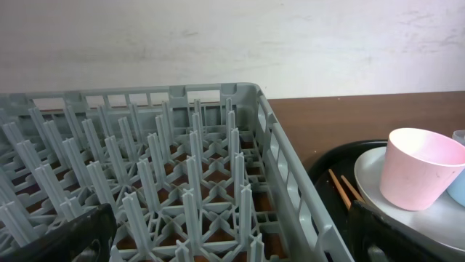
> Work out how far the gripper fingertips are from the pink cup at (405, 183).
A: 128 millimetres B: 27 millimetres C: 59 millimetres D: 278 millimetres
D
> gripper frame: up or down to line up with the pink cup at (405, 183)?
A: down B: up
A
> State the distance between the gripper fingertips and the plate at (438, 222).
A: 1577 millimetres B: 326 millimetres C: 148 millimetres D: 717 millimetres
B
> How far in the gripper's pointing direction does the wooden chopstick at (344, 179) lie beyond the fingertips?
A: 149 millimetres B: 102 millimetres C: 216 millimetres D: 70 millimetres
C
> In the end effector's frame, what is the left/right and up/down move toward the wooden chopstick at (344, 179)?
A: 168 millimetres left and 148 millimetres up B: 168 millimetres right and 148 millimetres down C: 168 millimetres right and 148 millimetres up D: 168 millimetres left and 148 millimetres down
B
